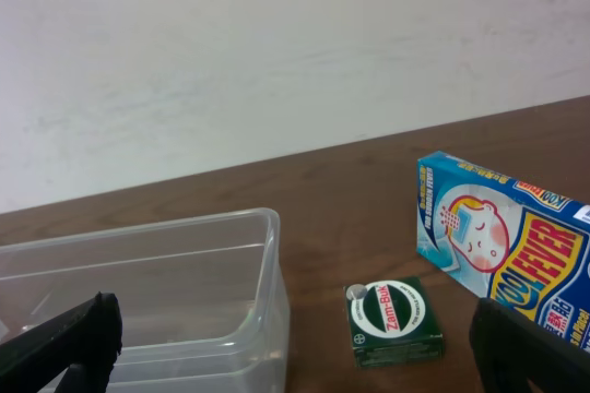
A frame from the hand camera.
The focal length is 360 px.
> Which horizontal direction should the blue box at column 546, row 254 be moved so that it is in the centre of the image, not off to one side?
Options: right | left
left
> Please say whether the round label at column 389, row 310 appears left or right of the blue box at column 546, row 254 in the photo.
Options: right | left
left
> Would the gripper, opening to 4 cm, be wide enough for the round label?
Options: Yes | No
No
